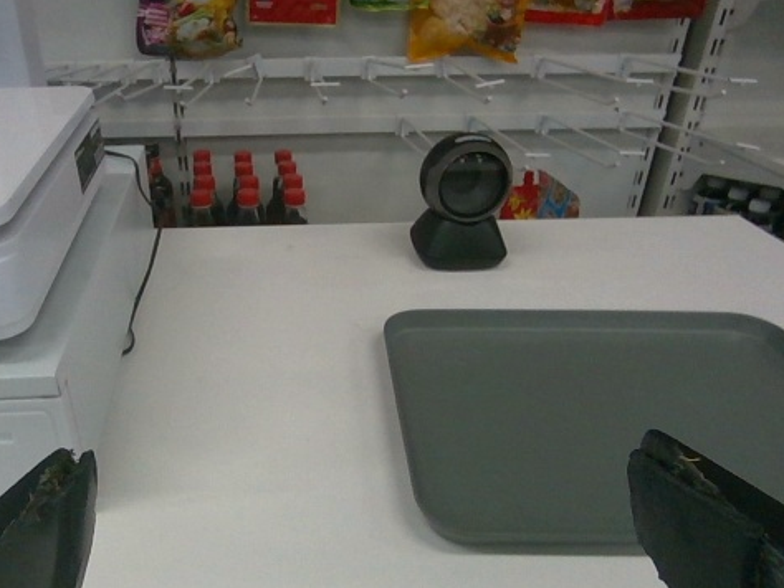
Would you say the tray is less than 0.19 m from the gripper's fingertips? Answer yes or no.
no
